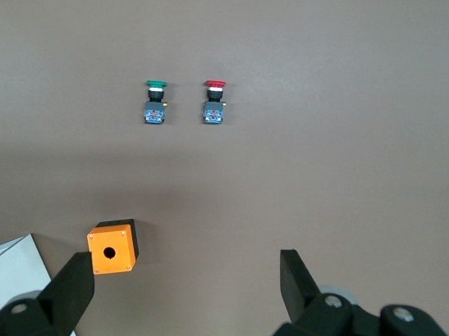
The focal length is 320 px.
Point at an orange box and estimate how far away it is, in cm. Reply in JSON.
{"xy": [112, 241], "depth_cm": 57.7}
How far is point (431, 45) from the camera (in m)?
0.59
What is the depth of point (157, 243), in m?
0.64
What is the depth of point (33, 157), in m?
0.62
